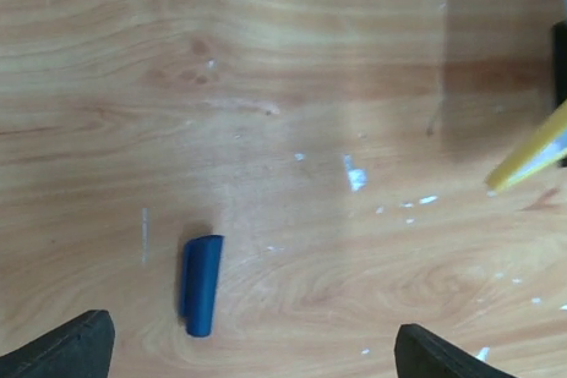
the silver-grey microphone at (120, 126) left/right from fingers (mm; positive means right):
Silver-grey microphone not visible.
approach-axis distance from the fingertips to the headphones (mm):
Not in frame.
